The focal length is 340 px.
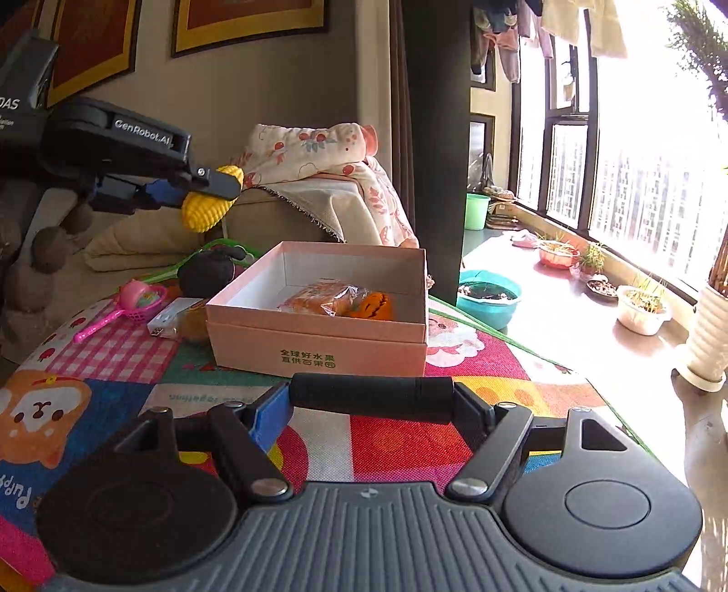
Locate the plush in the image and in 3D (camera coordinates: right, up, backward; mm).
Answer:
[205,273], at (-215, 45, -409)

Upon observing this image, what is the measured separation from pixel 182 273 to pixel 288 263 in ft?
0.498

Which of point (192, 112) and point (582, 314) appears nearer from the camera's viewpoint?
point (192, 112)

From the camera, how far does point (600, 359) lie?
1191 mm

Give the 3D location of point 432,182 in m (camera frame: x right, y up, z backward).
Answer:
(0.205, 0.403, -1.029)

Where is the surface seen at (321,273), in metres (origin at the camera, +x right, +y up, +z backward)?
(-0.064, 0.047, -0.457)

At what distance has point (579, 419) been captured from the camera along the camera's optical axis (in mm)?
77

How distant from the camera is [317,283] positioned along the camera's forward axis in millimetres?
414

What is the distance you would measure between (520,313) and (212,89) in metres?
1.745

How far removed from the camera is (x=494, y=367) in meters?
0.329

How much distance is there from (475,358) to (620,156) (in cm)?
242.9

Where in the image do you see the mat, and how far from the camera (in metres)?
(114, 355), 0.318 metres

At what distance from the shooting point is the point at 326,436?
0.241m

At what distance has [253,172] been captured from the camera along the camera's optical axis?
1.930 feet

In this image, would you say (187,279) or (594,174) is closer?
(187,279)

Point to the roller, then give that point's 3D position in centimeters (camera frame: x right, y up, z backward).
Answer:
(371, 397), at (0.1, -3.4, -12.4)

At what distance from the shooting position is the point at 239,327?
283 mm

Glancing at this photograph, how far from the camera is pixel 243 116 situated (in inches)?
45.79

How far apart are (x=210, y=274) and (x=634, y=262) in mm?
2357

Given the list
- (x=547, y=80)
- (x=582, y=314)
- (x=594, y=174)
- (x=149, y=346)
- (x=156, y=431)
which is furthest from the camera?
(x=547, y=80)

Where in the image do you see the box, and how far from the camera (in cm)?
(319,346), 27.9 cm
